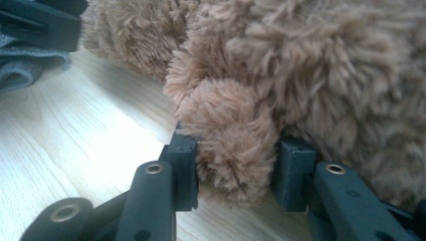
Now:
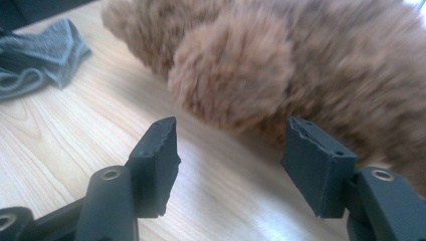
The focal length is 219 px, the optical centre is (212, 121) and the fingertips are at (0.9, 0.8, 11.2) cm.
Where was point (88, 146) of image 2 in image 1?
[92, 126]
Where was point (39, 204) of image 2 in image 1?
[37, 196]
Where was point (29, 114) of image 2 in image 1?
[30, 94]
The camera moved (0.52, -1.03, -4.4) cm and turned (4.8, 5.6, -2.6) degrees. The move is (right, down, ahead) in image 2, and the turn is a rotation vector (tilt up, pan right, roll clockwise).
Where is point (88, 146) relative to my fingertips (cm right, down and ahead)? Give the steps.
In image 1: (92, 126)
Lens distortion: small
With the camera's turn undone = (92, 126) rotated by (-4.8, -5.6, 2.6) degrees = (61, 139)
Disparity in x = 61 − 88 = -27 px
Pixels from centre = 61 − 212 = -151 px
Depth = (focal length × move right − pixels from centre × move ahead) ÷ disparity = (219 × 0.52 − (-151) × (-4.4)) ÷ (-27) = (113.88 − 664.4) ÷ (-27) = -550.52 ÷ (-27) = 20.4 cm
Right of the camera = (x − centre x) × depth ÷ focal length = (88 − 212) × 20.4 ÷ 219 = -11.6 cm
Down from the camera = (y − centre y) × depth ÷ focal length = (146 − 121) × 20.4 ÷ 219 = 2.3 cm
Offset = (right, down, depth) − fingertips = (-11.6, 2.3, 20.4) − (0.9, 0.8, 11.2) = (-12.5, 1.5, 9.2) cm
Between the fingers? no
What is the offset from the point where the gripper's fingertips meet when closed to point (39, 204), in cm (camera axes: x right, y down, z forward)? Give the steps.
In image 1: (37, 196)
Lens distortion: small
With the camera's turn undone = (37, 196) rotated by (-4.8, -5.6, 2.6) degrees = (-12, 216)
Disparity in x = -12 − 39 = -51 px
Pixels from centre = -12 − 212 = -224 px
Depth = (focal length × move right − pixels from centre × move ahead) ÷ disparity = (219 × 0.52 − (-224) × (-4.4)) ÷ (-51) = (113.88 − 985.6) ÷ (-51) = -871.72 ÷ (-51) = 17.1 cm
Right of the camera ≈ -13.6 cm
Down from the camera ≈ 6.6 cm
Offset = (right, down, depth) − fingertips = (-13.6, 6.6, 17.1) − (0.9, 0.8, 11.2) = (-14.5, 5.8, 5.9) cm
Between the fingers? no
